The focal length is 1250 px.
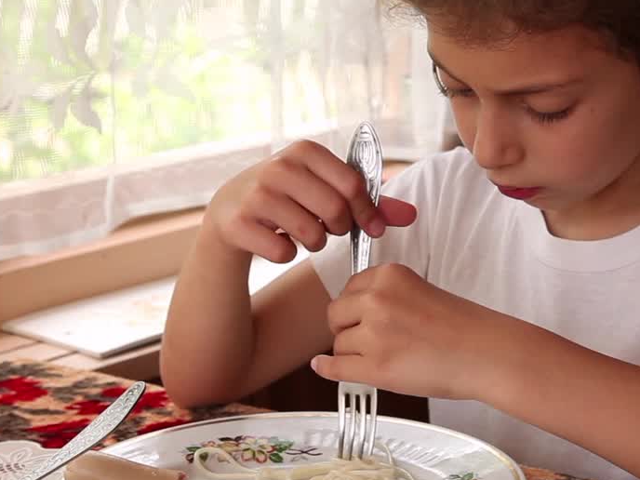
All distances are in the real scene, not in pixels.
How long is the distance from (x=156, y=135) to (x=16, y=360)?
497mm

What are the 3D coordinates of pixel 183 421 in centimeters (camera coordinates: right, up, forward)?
(-12, -17, 115)

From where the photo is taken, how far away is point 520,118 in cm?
102

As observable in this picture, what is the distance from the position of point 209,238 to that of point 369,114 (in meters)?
0.91

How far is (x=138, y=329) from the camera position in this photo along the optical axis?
160 centimetres

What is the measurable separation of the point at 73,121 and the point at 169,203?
23 centimetres

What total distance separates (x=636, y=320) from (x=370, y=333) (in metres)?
0.38

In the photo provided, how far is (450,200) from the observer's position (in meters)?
1.36

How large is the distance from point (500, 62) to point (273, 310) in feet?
1.38

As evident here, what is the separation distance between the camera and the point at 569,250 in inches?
48.8

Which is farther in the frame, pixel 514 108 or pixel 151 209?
pixel 151 209

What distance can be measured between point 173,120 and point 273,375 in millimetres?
606

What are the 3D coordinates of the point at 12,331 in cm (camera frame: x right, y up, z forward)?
(-40, -12, 163)

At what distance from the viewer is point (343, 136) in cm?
200

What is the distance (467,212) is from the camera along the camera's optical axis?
1351 millimetres

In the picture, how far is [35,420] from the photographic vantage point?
3.78 ft

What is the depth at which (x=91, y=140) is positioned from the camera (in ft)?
5.43

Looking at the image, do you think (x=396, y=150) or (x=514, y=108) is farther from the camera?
(x=396, y=150)

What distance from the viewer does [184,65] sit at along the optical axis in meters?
1.77

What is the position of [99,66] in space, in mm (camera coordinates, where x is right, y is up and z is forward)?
(-285, 224, 1632)

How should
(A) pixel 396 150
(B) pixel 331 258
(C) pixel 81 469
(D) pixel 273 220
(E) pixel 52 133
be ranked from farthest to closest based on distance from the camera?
1. (A) pixel 396 150
2. (E) pixel 52 133
3. (B) pixel 331 258
4. (D) pixel 273 220
5. (C) pixel 81 469

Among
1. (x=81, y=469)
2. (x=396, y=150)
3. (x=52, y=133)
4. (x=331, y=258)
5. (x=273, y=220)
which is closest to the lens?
(x=81, y=469)

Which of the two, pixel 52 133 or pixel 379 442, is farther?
pixel 52 133
